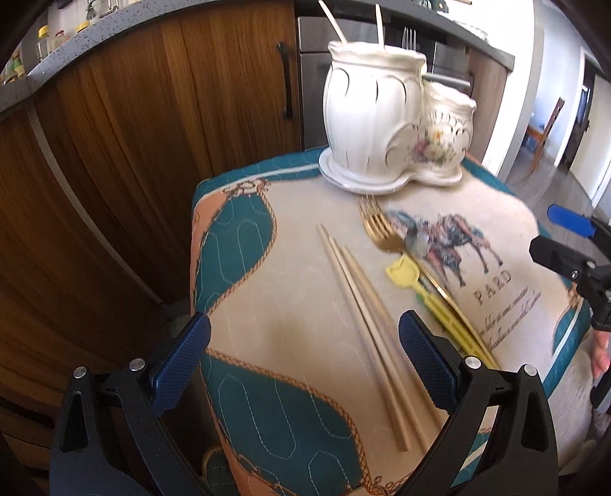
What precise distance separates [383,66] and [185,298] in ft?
2.271

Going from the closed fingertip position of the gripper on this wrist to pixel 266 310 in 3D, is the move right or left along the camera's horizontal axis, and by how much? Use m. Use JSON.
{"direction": "left", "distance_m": 0.025}

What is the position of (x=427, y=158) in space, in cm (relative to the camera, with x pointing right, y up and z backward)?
(12.9, 9.5, -20.5)

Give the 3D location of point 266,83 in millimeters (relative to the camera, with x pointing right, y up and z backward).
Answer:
(-62, 286, -327)

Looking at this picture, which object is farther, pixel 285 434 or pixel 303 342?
pixel 303 342

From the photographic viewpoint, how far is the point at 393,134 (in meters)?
0.164

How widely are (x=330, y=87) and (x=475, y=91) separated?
0.811 meters

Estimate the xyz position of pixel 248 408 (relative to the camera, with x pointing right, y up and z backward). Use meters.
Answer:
(-0.034, -0.097, -0.118)

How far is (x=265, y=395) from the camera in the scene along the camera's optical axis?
124 mm

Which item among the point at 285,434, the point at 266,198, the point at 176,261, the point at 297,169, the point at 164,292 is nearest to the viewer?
the point at 285,434

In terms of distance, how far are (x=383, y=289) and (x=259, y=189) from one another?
15.9 cm

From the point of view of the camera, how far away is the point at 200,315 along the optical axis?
0.101m

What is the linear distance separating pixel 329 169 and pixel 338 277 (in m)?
0.117

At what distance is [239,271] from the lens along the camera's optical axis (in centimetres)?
18.2

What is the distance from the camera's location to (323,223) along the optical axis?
0.703 feet

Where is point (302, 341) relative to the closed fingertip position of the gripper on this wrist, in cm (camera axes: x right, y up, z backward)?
(0.0, -2.6, -1.7)

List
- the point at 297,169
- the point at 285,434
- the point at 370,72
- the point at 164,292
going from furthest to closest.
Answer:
1. the point at 164,292
2. the point at 297,169
3. the point at 370,72
4. the point at 285,434

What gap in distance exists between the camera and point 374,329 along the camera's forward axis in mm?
151

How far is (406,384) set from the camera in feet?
0.409

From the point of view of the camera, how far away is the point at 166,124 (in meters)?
0.297

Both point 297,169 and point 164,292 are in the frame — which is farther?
point 164,292

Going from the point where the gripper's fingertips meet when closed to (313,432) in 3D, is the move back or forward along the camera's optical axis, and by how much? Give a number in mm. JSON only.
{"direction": "back", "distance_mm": 21}

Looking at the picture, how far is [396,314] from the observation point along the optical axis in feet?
0.514

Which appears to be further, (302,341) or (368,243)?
(368,243)

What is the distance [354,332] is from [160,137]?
1.305ft

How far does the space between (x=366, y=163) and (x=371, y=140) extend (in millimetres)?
26

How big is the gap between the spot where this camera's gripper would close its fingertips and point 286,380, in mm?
48
